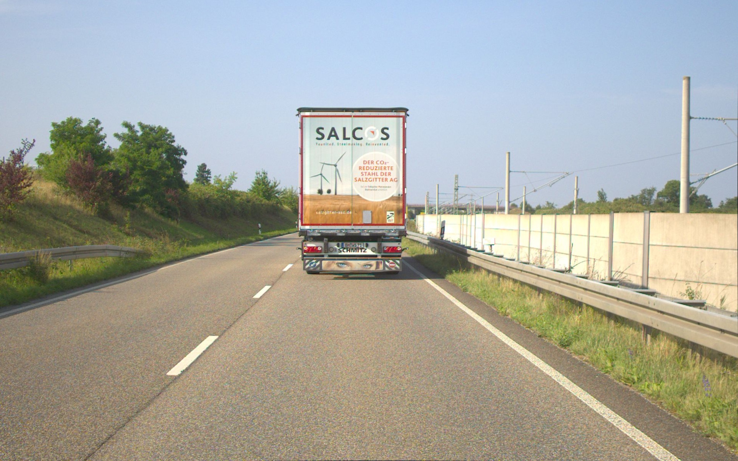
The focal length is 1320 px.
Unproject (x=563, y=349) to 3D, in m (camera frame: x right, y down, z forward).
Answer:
(2.25, 1.41, 15.09)

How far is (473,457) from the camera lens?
27.5ft

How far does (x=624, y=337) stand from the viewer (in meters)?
14.8

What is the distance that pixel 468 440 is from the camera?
9.01 metres

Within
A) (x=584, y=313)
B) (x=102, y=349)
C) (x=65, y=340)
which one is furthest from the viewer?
(x=584, y=313)

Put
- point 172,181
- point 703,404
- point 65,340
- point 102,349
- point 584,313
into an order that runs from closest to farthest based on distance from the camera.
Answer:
point 703,404
point 102,349
point 65,340
point 584,313
point 172,181

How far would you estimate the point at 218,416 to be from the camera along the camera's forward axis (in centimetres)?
999

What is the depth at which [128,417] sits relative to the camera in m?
9.95

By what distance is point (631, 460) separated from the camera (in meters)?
8.37

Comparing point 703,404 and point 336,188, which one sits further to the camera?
point 336,188

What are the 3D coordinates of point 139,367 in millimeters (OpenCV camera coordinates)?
(-2292, 1420, 13279)

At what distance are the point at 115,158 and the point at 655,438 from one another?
60729 millimetres

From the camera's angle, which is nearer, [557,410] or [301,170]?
[557,410]

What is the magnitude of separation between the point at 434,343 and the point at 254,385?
4376 millimetres

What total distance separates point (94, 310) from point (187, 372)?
8.80 m

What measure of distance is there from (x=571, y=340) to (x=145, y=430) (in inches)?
274

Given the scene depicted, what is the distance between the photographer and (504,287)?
26.2 metres

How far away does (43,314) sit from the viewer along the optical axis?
20339 millimetres

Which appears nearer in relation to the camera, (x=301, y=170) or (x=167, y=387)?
(x=167, y=387)

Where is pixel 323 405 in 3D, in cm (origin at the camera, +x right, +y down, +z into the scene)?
(-35, 144, 1067)

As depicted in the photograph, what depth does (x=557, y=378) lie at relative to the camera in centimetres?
1228

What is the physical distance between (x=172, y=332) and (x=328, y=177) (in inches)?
523

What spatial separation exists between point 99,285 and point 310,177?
17.7 feet
